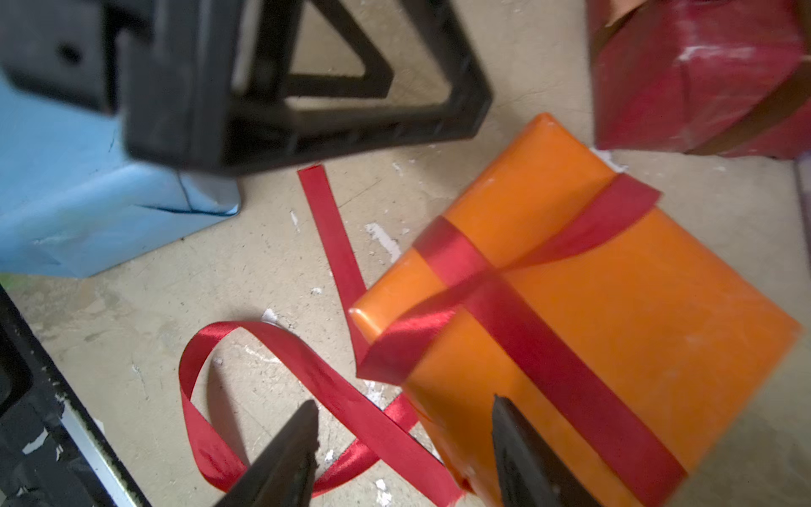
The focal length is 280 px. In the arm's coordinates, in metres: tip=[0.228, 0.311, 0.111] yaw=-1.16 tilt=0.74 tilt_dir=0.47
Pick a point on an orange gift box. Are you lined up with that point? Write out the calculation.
Orange gift box: pixel (614, 329)
Where the gripper would land if it went straight down: (408, 399)
Error right in the picture ≈ 0.085 m
Error up in the picture ≈ 0.027 m
Picture right, in the arm's axes = (cos(yaw), sin(yaw)) = (cos(-1.16), sin(-1.16)) = (0.399, -0.917)
Picture up, in the arm's axes = (-sin(yaw), cos(yaw)) = (0.917, 0.399)
Move = error right * picture right + error up * picture up = 0.085 * (0.399, -0.917) + 0.027 * (0.917, 0.399) = (0.059, -0.067) m
Target = tip + move = (0.228, 0.311) + (0.059, -0.067) = (0.287, 0.244) m
Distance to move = sqrt(0.059^2 + (-0.067)^2) = 0.089 m
Lined up (within 0.02 m)? 0.089 >= 0.02, so no
